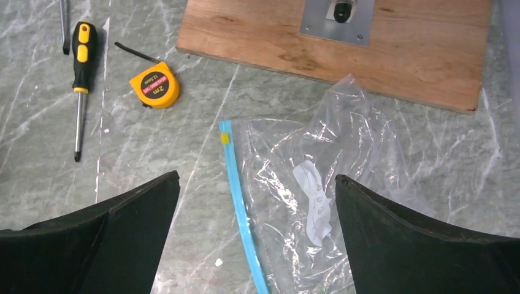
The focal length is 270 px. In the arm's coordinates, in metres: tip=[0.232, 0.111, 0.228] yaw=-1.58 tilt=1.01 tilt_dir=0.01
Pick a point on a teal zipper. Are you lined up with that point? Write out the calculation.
Teal zipper: at (224, 124)
Going straight down, the gripper lands at: (265, 181)
Offset right in the image ≈ -0.054 m
Offset up in the image ≈ 0.077 m
Image right, in the arm's axes = (cos(yaw), sin(yaw)) = (cos(-1.58), sin(-1.58)) = (-0.009, -1.000)
Image up, in the arm's axes = (-sin(yaw), cos(yaw)) = (1.000, -0.009)
Move = offset right * image right + offset up * image up = -0.054 * (-0.009, -1.000) + 0.077 * (1.000, -0.009) = (0.077, 0.053) m
New position = tip + move = (0.232, 0.111) + (0.077, 0.053) = (0.309, 0.164) m
Distance to move = sqrt(0.077^2 + 0.053^2) = 0.093 m
Lined up (within 0.02 m)? 0.093 >= 0.02, so no
